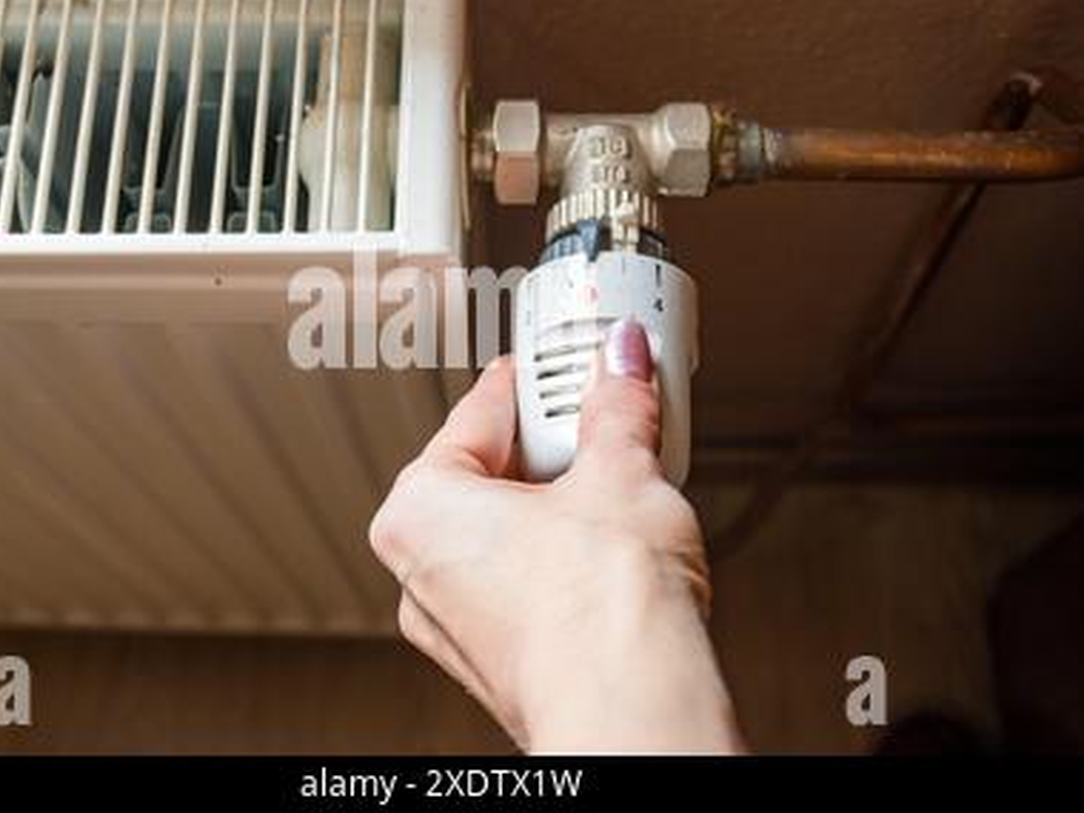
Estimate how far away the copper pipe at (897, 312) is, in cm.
87.9
